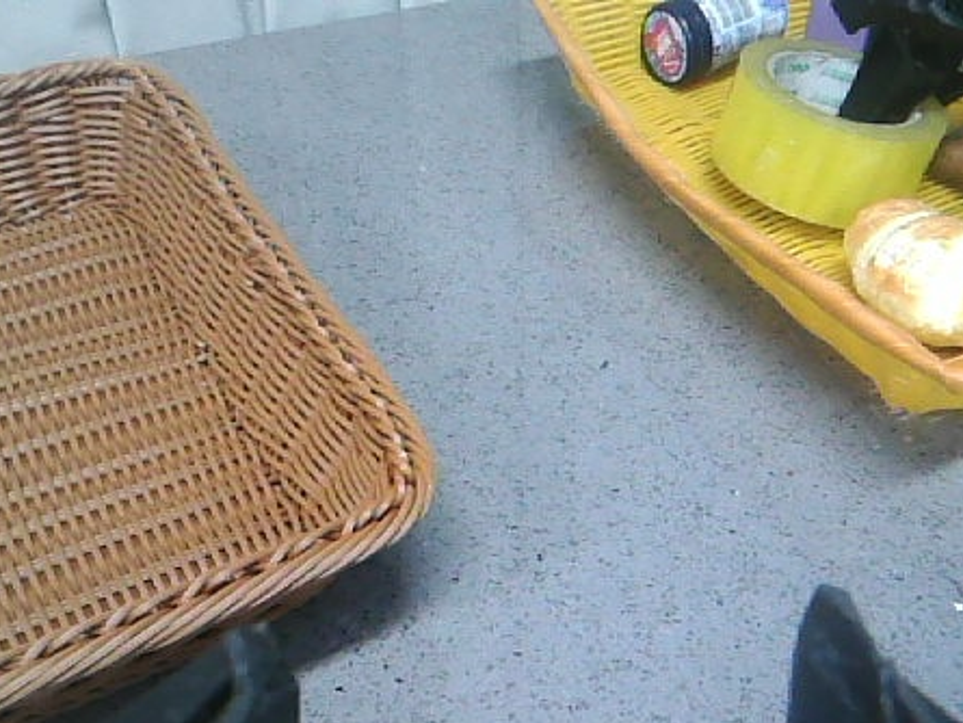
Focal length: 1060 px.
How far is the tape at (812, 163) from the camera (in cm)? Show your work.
Actual size ≈ 10.5 cm
Edge pixels: (731, 88), (919, 182)
Size in pixels = √((919 - 731)² + (182 - 88)²) = 210 px
Depth = focal length × actual size / size in pixels = 1060 × 10.5 / 210 = 53.0 cm
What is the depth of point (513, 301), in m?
0.509
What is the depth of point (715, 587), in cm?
39.3
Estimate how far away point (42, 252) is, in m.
0.492
